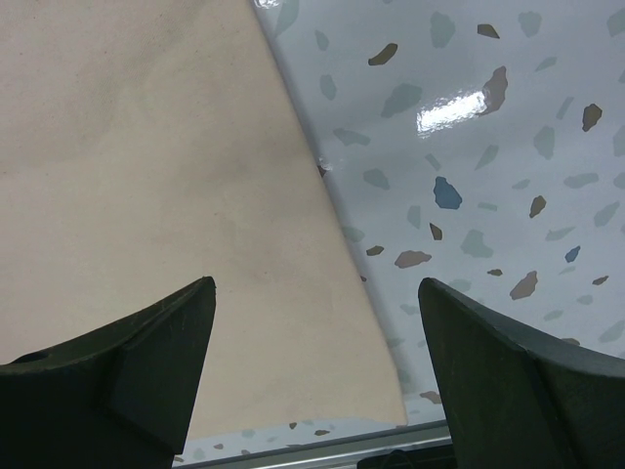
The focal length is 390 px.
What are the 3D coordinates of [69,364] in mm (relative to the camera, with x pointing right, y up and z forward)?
(-44, -22, 66)

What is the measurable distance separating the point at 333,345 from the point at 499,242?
0.12 meters

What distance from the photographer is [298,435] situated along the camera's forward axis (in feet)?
1.08

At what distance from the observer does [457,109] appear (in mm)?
183

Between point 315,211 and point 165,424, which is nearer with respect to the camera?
point 165,424

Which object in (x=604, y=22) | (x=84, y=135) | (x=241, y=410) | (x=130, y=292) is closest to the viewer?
(x=604, y=22)

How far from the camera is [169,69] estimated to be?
17.9 centimetres

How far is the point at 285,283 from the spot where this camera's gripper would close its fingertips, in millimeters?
92

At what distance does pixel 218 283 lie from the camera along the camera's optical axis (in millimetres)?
242

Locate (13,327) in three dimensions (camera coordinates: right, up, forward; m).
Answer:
(-0.222, -0.063, 0.274)

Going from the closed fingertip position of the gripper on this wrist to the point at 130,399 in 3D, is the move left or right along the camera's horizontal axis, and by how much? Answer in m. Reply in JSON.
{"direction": "left", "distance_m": 0.040}

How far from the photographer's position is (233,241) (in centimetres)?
22.6

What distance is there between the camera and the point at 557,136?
0.19 meters

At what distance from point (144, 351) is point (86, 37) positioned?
6.27 inches

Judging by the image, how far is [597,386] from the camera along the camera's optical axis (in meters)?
0.05

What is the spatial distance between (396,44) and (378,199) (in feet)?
0.25

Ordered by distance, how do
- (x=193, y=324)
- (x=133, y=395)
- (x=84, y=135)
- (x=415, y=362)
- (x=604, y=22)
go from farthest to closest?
(x=415, y=362), (x=84, y=135), (x=604, y=22), (x=193, y=324), (x=133, y=395)

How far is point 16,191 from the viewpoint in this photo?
0.22m

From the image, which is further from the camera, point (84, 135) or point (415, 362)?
point (415, 362)

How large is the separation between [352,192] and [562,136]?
107 mm

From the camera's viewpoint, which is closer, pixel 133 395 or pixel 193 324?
pixel 133 395

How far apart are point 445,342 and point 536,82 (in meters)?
0.13

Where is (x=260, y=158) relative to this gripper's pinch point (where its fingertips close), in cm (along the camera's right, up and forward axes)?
(-3.0, 6.0, 5.0)

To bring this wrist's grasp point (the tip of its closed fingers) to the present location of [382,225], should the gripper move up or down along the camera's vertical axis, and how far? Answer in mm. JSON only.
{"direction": "up", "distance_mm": 27}

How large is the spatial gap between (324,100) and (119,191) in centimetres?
12.4

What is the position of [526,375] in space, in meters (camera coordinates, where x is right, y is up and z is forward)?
(0.039, -0.026, 0.072)

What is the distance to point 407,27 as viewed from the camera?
166 mm
